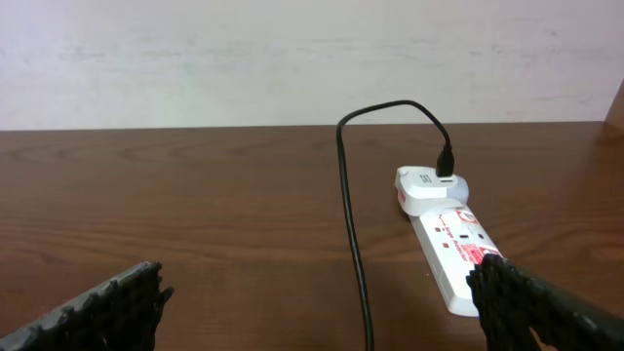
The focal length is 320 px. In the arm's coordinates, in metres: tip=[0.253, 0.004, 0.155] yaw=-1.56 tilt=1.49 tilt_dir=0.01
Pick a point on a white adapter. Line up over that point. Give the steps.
White adapter: pixel (429, 185)
Spot straight below the gripper: below the picture
Offset right in the picture ≈ 0.121 m
Offset up in the picture ≈ 0.217 m
Picture right, in the arm's axes = (cos(yaw), sin(yaw)) = (cos(-1.56), sin(-1.56)) = (0.011, -1.000)
Picture up, in the arm's axes = (-sin(yaw), cos(yaw)) = (1.000, 0.011)
Move = offset right × picture right + offset up × picture up = 0.121 × (0.011, -1.000) + 0.217 × (1.000, 0.011) = (0.218, -0.119) m
Goal = tip + move = (0.253, 0.004) + (0.218, -0.119) = (0.471, -0.115) m
Distance to move = √(0.218² + (-0.119)²) = 0.248 m
Lined up already (within 0.02 m)? 0.248 ≥ 0.02, so no
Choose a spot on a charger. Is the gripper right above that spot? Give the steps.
Charger: pixel (353, 254)
Spot straight below the gripper: below the picture
Offset right in the picture ≈ 0.038 m
Offset up in the picture ≈ 0.170 m
Picture right, in the arm's axes = (cos(yaw), sin(yaw)) = (cos(-1.56), sin(-1.56)) = (0.011, -1.000)
Picture up, in the arm's axes = (-sin(yaw), cos(yaw)) = (1.000, 0.011)
Move = offset right × picture right + offset up × picture up = 0.038 × (0.011, -1.000) + 0.170 × (1.000, 0.011) = (0.170, -0.036) m
Goal = tip + move = (0.253, 0.004) + (0.170, -0.036) = (0.423, -0.032) m
Distance to move = √(0.170² + (-0.036)²) = 0.174 m
Lined up (within 0.02 m)? 0.174 ≥ 0.02, so no
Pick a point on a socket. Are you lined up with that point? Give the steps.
Socket: pixel (458, 248)
Spot straight below the gripper: below the picture
Offset right in the picture ≈ 0.135 m
Offset up in the picture ≈ 0.160 m
Picture right, in the arm's axes = (cos(yaw), sin(yaw)) = (cos(-1.56), sin(-1.56)) = (0.011, -1.000)
Picture up, in the arm's axes = (-sin(yaw), cos(yaw)) = (1.000, 0.011)
Move = offset right × picture right + offset up × picture up = 0.135 × (0.011, -1.000) + 0.160 × (1.000, 0.011) = (0.161, -0.133) m
Goal = tip + move = (0.253, 0.004) + (0.161, -0.133) = (0.414, -0.129) m
Distance to move = √(0.161² + (-0.133)²) = 0.209 m
Lined up (within 0.02 m)? 0.209 ≥ 0.02, so no
